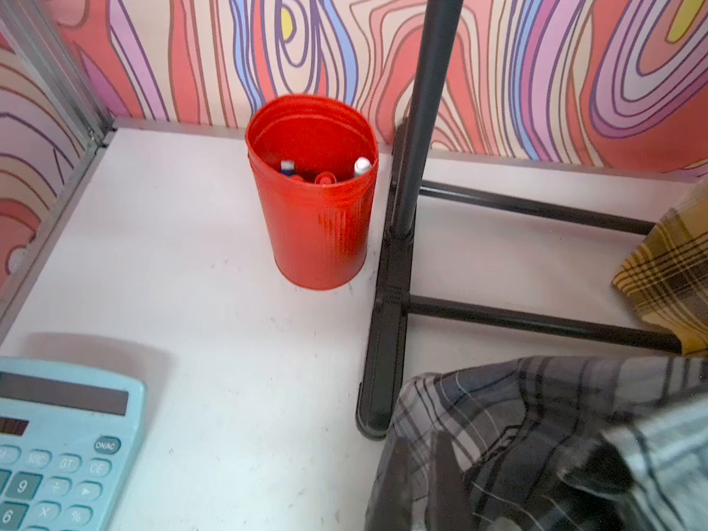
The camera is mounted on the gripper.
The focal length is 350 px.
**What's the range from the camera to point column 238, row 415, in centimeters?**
33.4

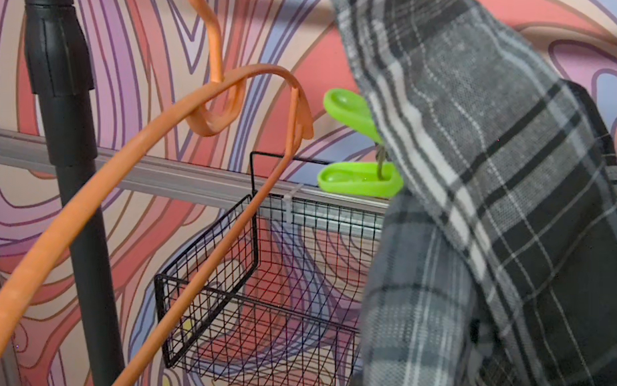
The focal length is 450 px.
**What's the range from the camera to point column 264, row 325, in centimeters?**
64.3

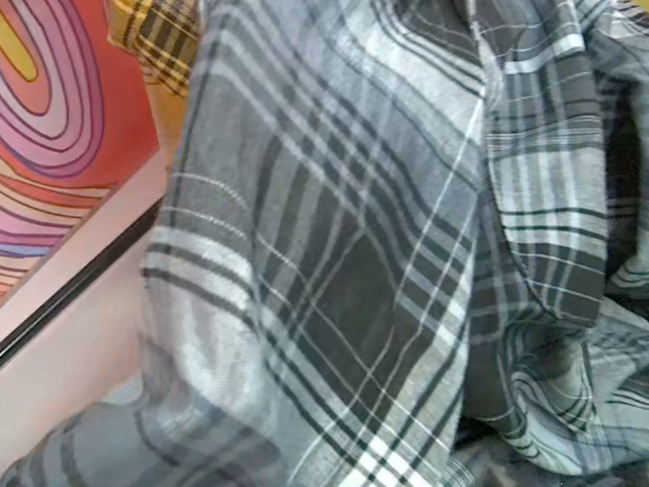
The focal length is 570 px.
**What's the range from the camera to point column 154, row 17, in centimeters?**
31.2

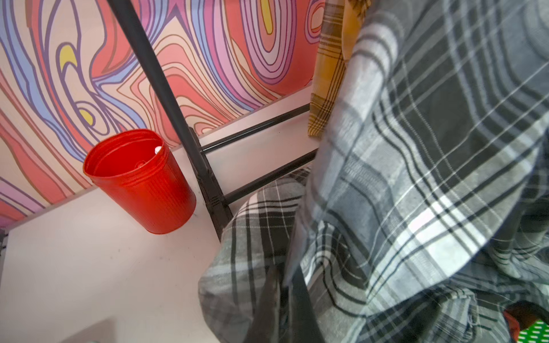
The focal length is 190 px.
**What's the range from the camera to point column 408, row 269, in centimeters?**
11.8

